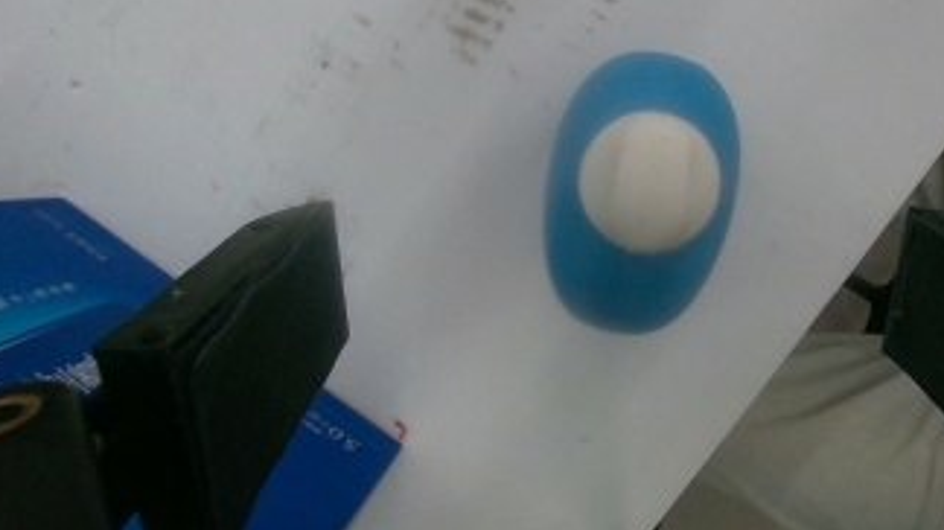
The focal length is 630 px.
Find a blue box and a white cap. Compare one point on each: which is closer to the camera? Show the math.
Blue box: at (21, 286), depth ≈ 28.2 cm
White cap: at (648, 179), depth ≈ 14.1 cm
Compare the depths: 14.1 < 28.2
Answer: white cap
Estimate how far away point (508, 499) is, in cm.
35.1
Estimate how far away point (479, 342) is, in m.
0.347
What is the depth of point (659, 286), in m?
0.168
